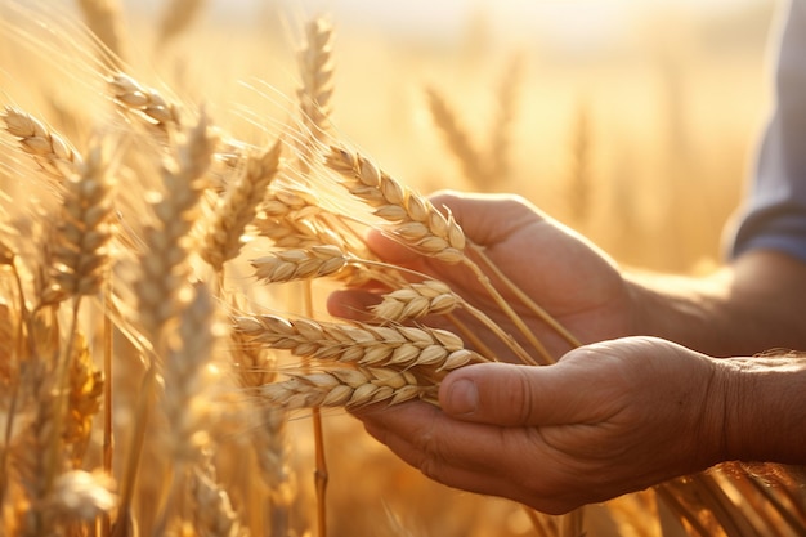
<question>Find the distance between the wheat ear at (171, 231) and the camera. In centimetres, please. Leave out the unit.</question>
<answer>52.5</answer>
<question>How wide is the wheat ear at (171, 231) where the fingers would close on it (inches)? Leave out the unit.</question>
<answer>0.6</answer>
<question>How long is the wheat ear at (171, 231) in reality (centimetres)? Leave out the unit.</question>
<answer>9.5</answer>
